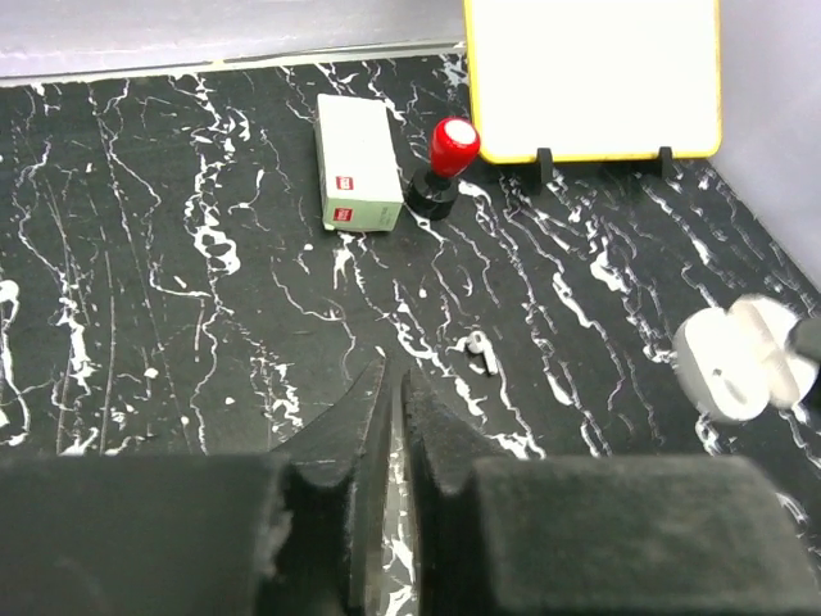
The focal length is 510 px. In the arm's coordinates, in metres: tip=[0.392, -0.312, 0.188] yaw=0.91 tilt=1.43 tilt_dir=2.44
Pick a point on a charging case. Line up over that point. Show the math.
Charging case: pixel (736, 366)
Spot straight below the gripper: (318, 492)
Gap right in the picture ~ 0.155 m
Gap up in the picture ~ 0.030 m
Picture right, in the arm's axes = (cos(yaw), sin(yaw)) = (cos(0.91), sin(0.91)) = (0.614, 0.790)
Picture up, in the arm's axes = (-sin(yaw), cos(yaw)) = (-0.790, 0.614)
Move = gap right * picture right + gap up * picture up = 0.155 * (0.614, 0.790) + 0.030 * (-0.790, 0.614) = (0.071, 0.141) m
Goal = tip + move = (0.392, -0.312) + (0.071, 0.141) = (0.463, -0.171) m
Distance to move = sqrt(0.071**2 + 0.141**2) = 0.158 m
Lined up already (within 0.02 m)? 0.158 >= 0.02, so no
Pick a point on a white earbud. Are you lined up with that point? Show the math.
White earbud: pixel (480, 345)
Spot straight below the gripper: (318, 492)
Gap right in the picture ~ 0.106 m
Gap up in the picture ~ 0.108 m
Picture right, in the arm's axes = (cos(yaw), sin(yaw)) = (cos(0.91), sin(0.91)) = (0.614, 0.790)
Picture up, in the arm's axes = (-sin(yaw), cos(yaw)) = (-0.790, 0.614)
Move = gap right * picture right + gap up * picture up = 0.106 * (0.614, 0.790) + 0.108 * (-0.790, 0.614) = (-0.020, 0.150) m
Goal = tip + move = (0.392, -0.312) + (-0.020, 0.150) = (0.372, -0.162) m
Distance to move = sqrt((-0.020)**2 + 0.150**2) = 0.151 m
Lined up (within 0.02 m)? 0.151 >= 0.02, so no
